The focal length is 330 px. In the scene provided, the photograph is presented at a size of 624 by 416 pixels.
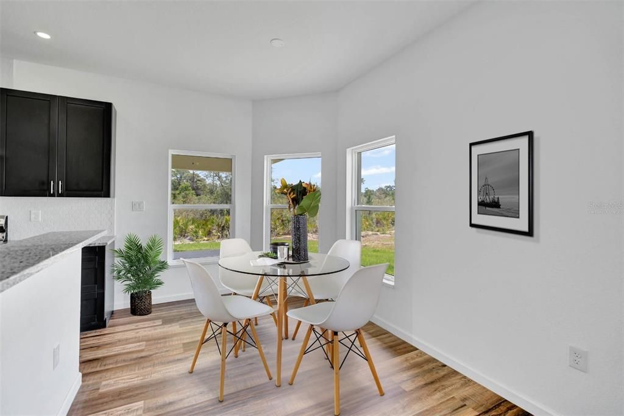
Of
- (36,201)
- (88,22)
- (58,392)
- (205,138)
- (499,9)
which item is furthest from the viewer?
(205,138)

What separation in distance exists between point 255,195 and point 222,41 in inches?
83.1

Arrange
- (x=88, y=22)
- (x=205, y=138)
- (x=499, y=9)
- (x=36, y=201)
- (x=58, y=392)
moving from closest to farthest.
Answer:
(x=58, y=392) < (x=499, y=9) < (x=88, y=22) < (x=36, y=201) < (x=205, y=138)

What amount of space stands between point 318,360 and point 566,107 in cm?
236

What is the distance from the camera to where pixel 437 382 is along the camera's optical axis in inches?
91.0

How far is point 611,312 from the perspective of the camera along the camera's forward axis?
162cm

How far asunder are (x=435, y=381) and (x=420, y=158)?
5.72 feet

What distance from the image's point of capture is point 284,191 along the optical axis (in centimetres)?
265

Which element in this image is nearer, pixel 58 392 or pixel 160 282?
pixel 58 392

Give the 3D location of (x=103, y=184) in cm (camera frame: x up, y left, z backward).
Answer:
(25, 223, -349)

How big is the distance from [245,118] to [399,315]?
10.5ft

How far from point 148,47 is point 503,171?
314 cm

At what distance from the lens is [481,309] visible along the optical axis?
7.56 ft

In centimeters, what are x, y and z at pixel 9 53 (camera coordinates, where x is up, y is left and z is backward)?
(150, 295, -320)

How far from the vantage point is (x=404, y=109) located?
3.04m

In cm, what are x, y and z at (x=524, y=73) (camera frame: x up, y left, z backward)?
(83, -131, -201)

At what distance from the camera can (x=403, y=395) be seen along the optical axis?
215 centimetres

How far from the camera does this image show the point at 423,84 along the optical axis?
2807 mm

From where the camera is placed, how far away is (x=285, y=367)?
250 cm

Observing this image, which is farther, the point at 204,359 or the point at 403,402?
the point at 204,359

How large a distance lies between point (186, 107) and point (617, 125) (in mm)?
4136

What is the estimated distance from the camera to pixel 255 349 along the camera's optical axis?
9.21 feet

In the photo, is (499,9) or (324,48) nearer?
(499,9)
